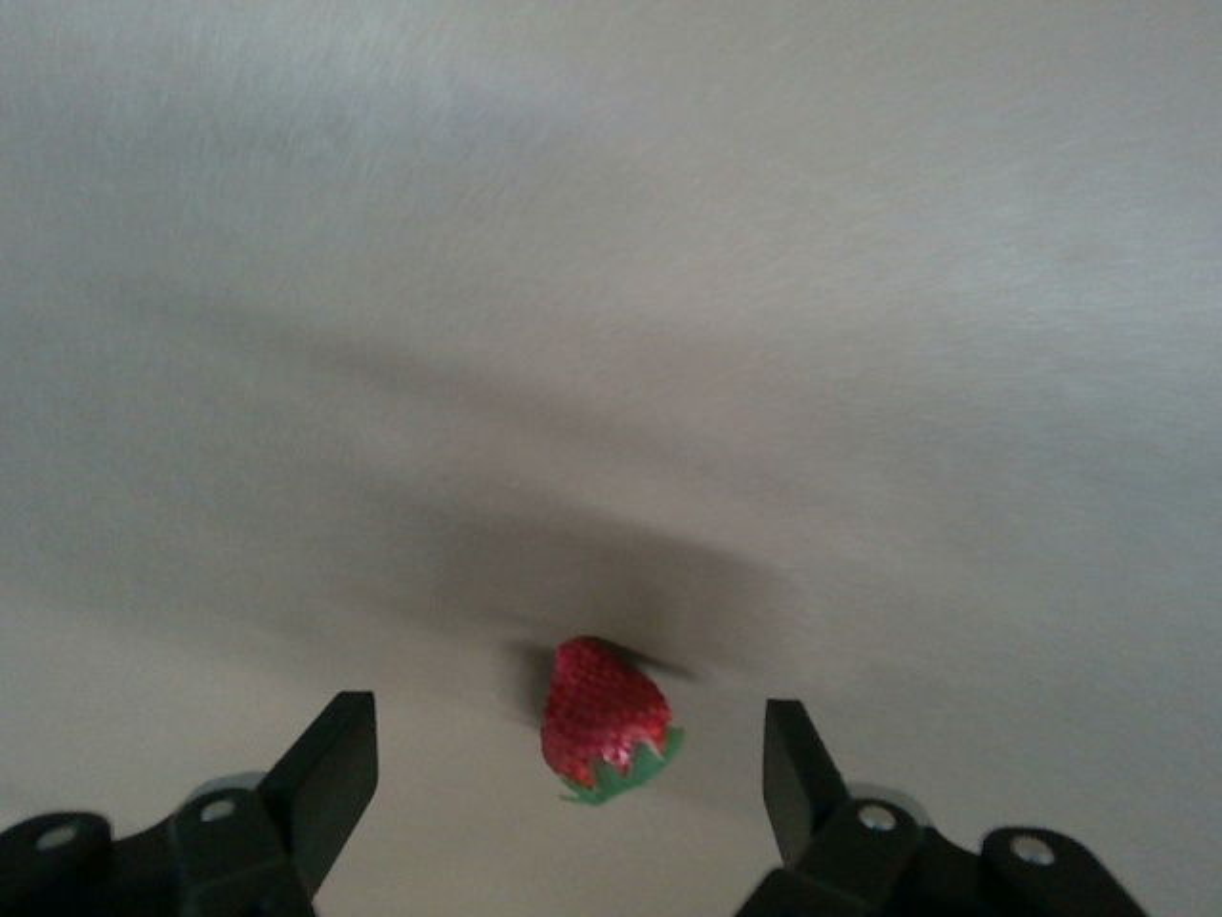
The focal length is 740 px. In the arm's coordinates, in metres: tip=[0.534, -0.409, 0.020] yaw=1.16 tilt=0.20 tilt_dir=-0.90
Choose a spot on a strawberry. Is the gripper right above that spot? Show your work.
Strawberry: pixel (608, 736)
Where the gripper would land: (574, 731)
Offset right in the image ≈ 0.008 m
Offset up in the image ≈ 0.000 m
Image right, in the arm's axes = (cos(yaw), sin(yaw)) = (cos(1.16), sin(1.16)) = (0.399, 0.917)
Image up, in the arm's axes = (-sin(yaw), cos(yaw)) = (-0.917, 0.399)
Move = offset right × image right + offset up × image up = 0.008 × (0.399, 0.917) + 0.000 × (-0.917, 0.399) = (0.003, 0.007) m
New position = tip + move = (0.534, -0.409) + (0.003, 0.007) = (0.537, -0.402) m
Distance to move = √(0.003² + 0.007²) = 0.008 m
Lined up (within 0.02 m)? 0.008 < 0.02, so yes
